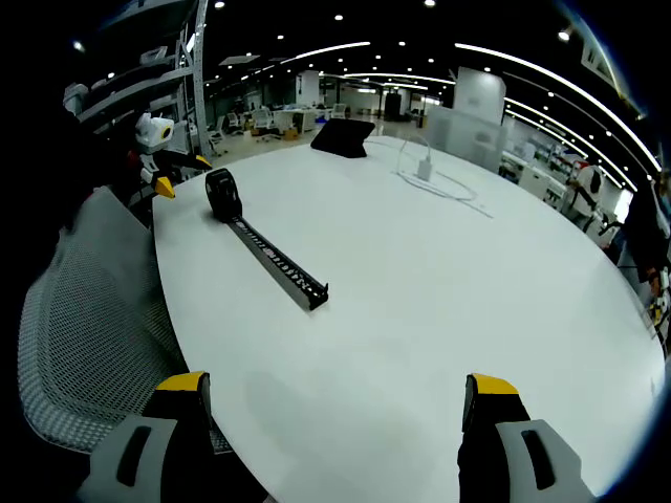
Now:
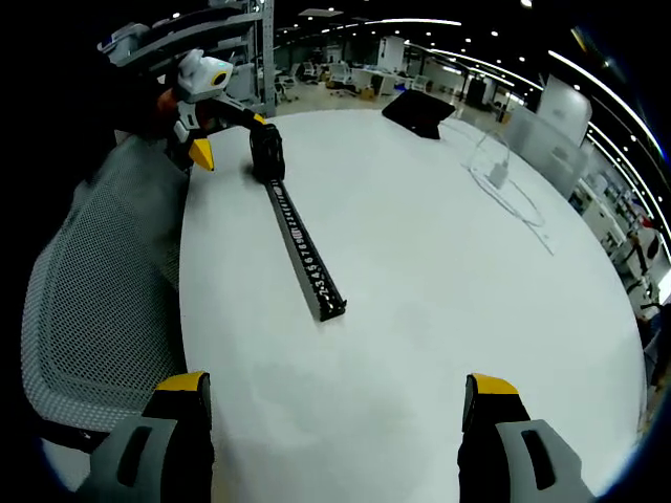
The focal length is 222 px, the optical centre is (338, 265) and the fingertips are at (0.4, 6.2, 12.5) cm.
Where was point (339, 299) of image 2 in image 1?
[320, 286]
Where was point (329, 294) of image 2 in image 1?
[311, 286]
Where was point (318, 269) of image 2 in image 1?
[295, 272]
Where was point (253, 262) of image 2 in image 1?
[235, 282]
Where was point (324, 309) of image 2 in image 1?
[312, 299]
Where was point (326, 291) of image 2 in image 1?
[308, 285]
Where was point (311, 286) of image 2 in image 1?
[295, 285]
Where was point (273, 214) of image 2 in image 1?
[241, 243]
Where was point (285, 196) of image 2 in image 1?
[248, 227]
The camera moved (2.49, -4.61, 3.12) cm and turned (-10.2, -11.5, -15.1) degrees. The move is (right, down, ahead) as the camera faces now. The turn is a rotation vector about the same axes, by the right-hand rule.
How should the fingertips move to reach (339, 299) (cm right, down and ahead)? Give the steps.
Match in image 1: (320, 286)
Lens distortion: small
Corrected for the turn = (320, 286) rotated by (10.2, 11.5, 15.1) degrees = (365, 247)
Disparity in y = 247 - 299 = -52 px
Pixels from centre = 247 - 265 = -18 px
Depth = (focal length * move down - pixels from centre * move ahead) / disparity = (222 * (-4.61) - (-18) * 3.12) / (-52) = (-1023.42 - (-56.16)) / (-52) = -967.26 / (-52) = 18.6 cm
Right of the camera = (x - centre x) * depth / focal length = (339 - 338) * 18.6 / 222 = 0.1 cm
Down from the camera = (y - centre y) * depth / focal length = (299 - 265) * 18.6 / 222 = 2.8 cm
From the fingertips = (right, down, depth) - fingertips = (0.1, 2.8, 18.6) - (0.4, 6.2, 12.5) = (-0.3, -3.4, 6.1) cm
Between the fingers? no
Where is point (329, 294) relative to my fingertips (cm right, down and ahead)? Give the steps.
Match in image 1: (311, 286)
Lens distortion: small
Corrected for the turn = (311, 286) rotated by (10.2, 11.5, 15.1) degrees = (356, 245)
Disparity in y = 245 - 294 = -49 px
Pixels from centre = 245 - 265 = -20 px
Depth = (focal length * move down - pixels from centre * move ahead) / disparity = (222 * (-4.61) - (-20) * 3.12) / (-49) = (-1023.42 - (-62.4)) / (-49) = -961.02 / (-49) = 19.6 cm
Right of the camera = (x - centre x) * depth / focal length = (329 - 338) * 19.6 / 222 = -0.8 cm
Down from the camera = (y - centre y) * depth / focal length = (294 - 265) * 19.6 / 222 = 2.6 cm
From the fingertips = (right, down, depth) - fingertips = (-0.8, 2.6, 19.6) - (0.4, 6.2, 12.5) = (-1.2, -3.6, 7.1) cm
Between the fingers? no
